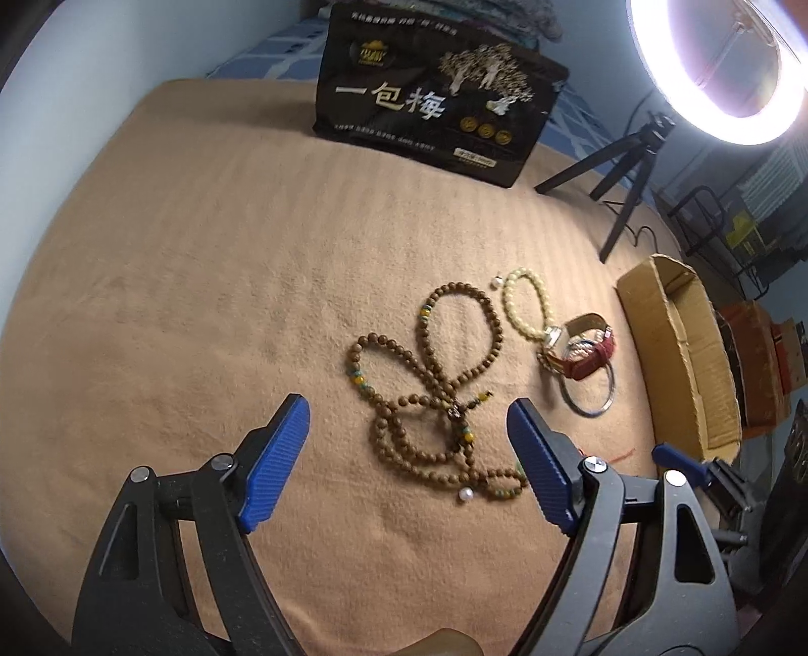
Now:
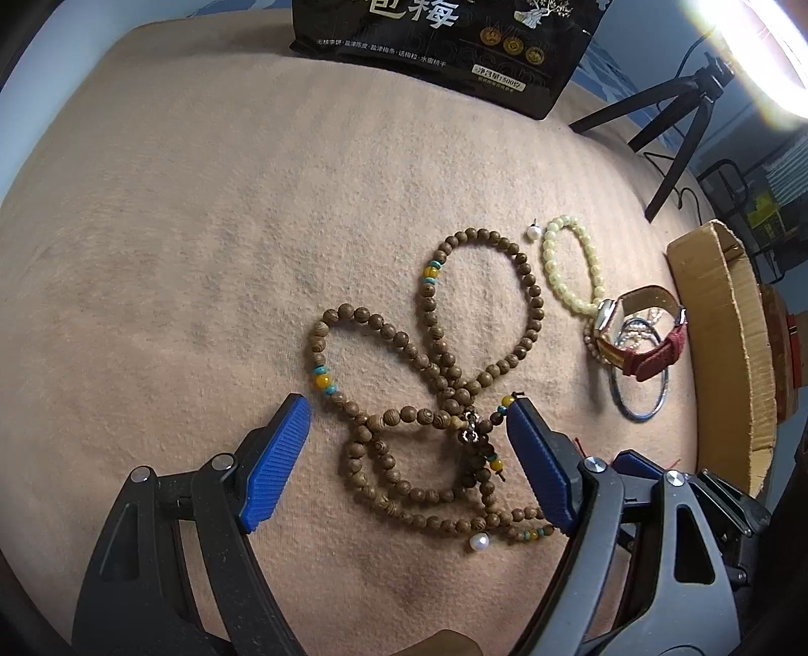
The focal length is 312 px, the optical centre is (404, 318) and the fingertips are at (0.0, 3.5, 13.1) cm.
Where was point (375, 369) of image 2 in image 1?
[391, 374]
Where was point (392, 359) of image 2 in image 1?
[401, 368]
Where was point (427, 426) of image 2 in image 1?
[426, 408]
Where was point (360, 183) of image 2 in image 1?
[376, 251]
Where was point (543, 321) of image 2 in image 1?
[503, 343]
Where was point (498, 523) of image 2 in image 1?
[477, 477]
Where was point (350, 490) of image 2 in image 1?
[376, 452]
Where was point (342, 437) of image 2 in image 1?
[371, 416]
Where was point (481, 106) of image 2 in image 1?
[461, 182]
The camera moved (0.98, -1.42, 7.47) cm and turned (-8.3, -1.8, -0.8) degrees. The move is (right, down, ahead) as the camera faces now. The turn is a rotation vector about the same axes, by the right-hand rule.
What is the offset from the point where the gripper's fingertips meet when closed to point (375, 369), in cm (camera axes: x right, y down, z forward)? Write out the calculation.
Same point in image 1: (391, 374)
Lens distortion: small
Corrected for the turn = (391, 374) rotated by (8.3, 1.8, 0.8) degrees = (400, 328)
Parallax in y = 328 − 369 = -41 px
Pixels from centre = 328 − 318 = 10 px
Depth = (focal length × move down − pixels from centre × move ahead) / parallax = (312 × (-1.42) − 10 × 7.47) / (-41) = (-443.04 − 74.7) / (-41) = -517.74 / (-41) = 12.6 cm
Right of the camera = (x − centre x) × depth / focal length = (375 − 404) × 12.6 / 312 = -1.2 cm
Down from the camera = (y − centre y) × depth / focal length = (369 − 318) × 12.6 / 312 = 2.1 cm
Offset = (right, down, depth) − fingertips = (-1.2, 2.1, 12.6) − (0.0, 3.5, 13.1) = (-1.2, -1.4, -0.5) cm
Would the fingertips close on that exact spot? maybe
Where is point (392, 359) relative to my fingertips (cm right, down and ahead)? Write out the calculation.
Same point in image 1: (401, 368)
Lens distortion: small
Corrected for the turn = (401, 368) rotated by (8.3, 1.8, 0.8) degrees = (410, 322)
Parallax in y = 322 − 359 = -37 px
Pixels from centre = 322 − 318 = 4 px
Depth = (focal length × move down − pixels from centre × move ahead) / parallax = (312 × (-1.42) − 4 × 7.47) / (-37) = (-443.04 − 29.88) / (-37) = -472.92 / (-37) = 12.8 cm
Right of the camera = (x − centre x) × depth / focal length = (392 − 404) × 12.8 / 312 = -0.5 cm
Down from the camera = (y − centre y) × depth / focal length = (359 − 318) × 12.8 / 312 = 1.7 cm
Offset = (right, down, depth) − fingertips = (-0.5, 1.7, 12.8) − (0.0, 3.5, 13.1) = (-0.5, -1.8, -0.3) cm
Would the fingertips close on that exact spot? maybe
